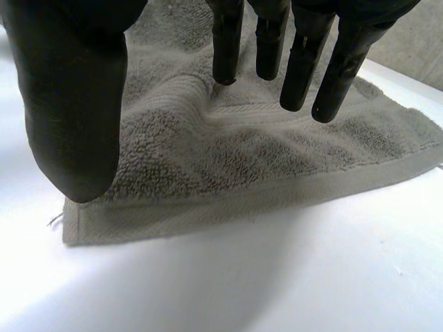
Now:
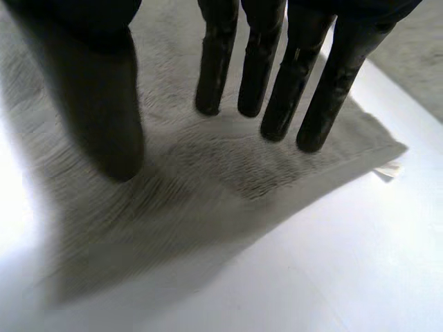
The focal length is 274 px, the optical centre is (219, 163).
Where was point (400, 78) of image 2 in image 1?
out of view
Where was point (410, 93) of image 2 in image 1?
out of view
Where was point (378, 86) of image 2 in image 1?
out of view
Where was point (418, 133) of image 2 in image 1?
out of view
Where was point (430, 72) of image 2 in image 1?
out of view
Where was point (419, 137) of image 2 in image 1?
out of view
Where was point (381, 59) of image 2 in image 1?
out of view
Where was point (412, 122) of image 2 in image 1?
out of view
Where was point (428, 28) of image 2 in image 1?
out of view
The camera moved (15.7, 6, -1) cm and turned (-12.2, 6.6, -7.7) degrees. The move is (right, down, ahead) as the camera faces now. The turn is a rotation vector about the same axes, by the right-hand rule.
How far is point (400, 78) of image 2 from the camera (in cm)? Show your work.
Same point in image 1: out of view, so can't triangulate
Depth ≈ 55.5 cm
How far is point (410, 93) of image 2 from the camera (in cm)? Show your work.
Same point in image 1: out of view, so can't triangulate
Depth ≈ 55.0 cm
